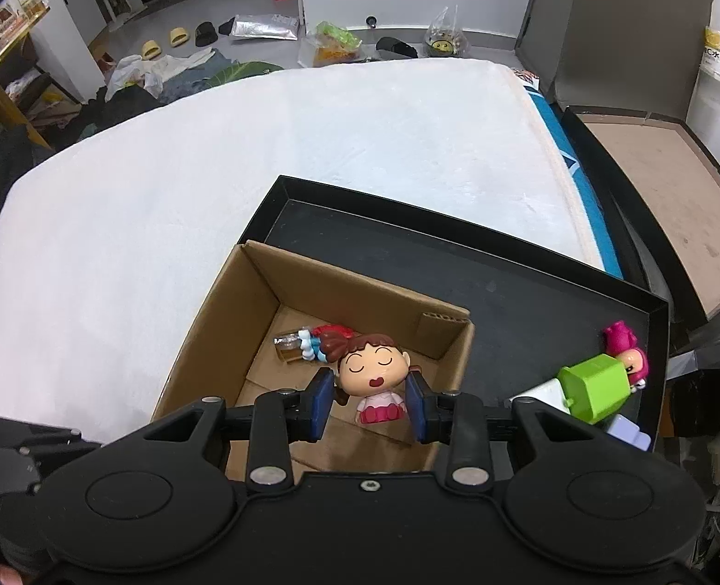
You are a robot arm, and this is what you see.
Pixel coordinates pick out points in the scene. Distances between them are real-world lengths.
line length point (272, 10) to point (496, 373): 2.021 m
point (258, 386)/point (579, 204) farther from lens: Point (579, 204)
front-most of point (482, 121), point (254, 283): Point (254, 283)
